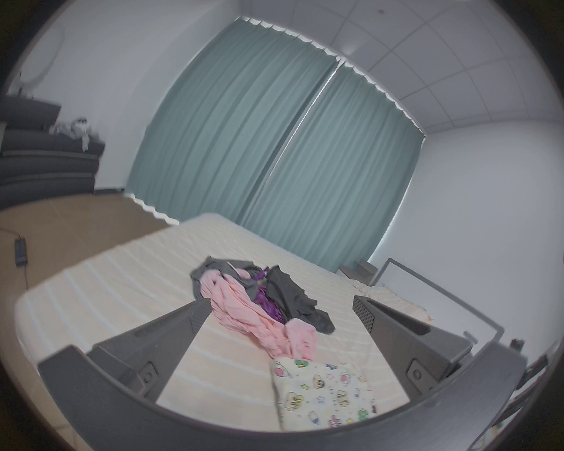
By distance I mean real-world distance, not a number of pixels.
The distance separating the spot at pixel [252, 305] and the spot at pixel [372, 294] is roughly 1.27m.
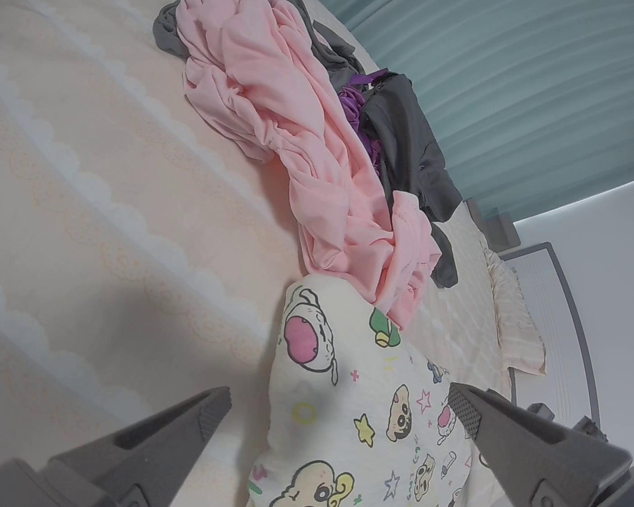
The distance separating the spot at pixel [463, 140] and the spot at pixel [252, 398] is roughly 1.62m.
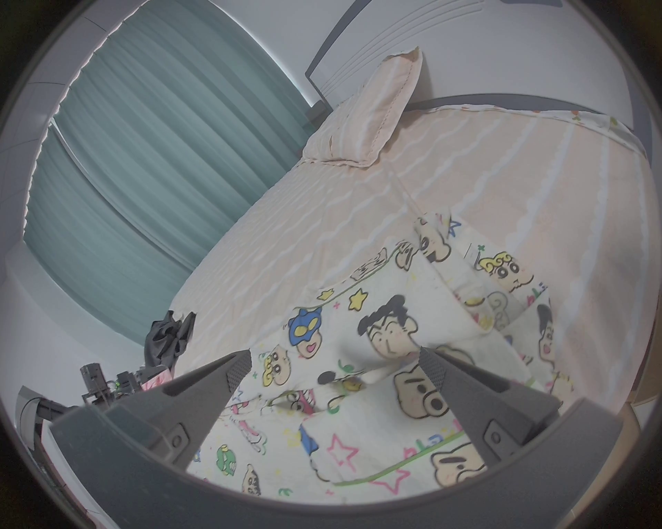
The distance separating the spot at pixel [379, 160] and the spot at pixel [170, 278] is roughly 1.99m.
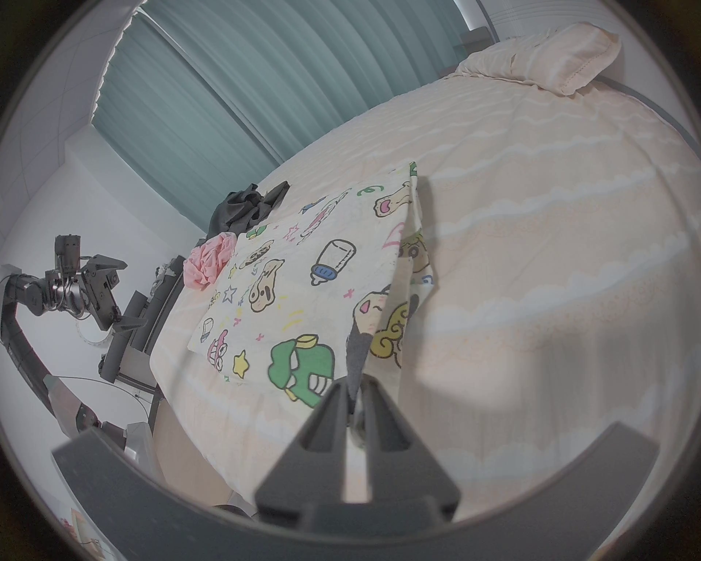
The distance separating the spot at pixel [439, 315] and the spot at pixel [222, 437] is roughly 0.23m.
